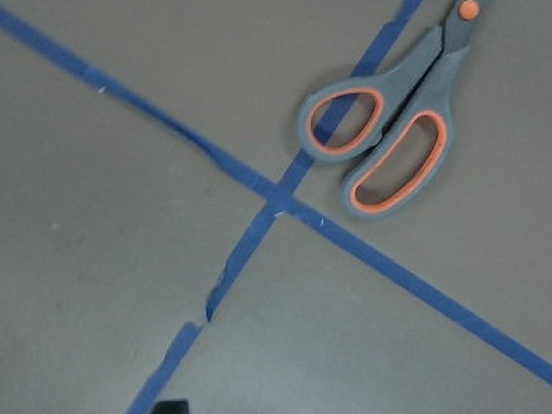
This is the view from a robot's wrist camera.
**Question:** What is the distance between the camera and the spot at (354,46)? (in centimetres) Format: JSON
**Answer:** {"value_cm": 33.5}

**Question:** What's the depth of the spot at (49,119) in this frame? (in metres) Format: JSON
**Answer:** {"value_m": 0.346}

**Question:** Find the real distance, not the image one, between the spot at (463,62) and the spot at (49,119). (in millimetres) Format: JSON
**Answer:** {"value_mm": 219}

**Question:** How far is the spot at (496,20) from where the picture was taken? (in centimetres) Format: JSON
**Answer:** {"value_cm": 33.0}

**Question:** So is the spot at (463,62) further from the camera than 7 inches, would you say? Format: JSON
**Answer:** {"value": true}

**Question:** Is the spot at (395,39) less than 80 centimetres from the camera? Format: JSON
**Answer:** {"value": true}

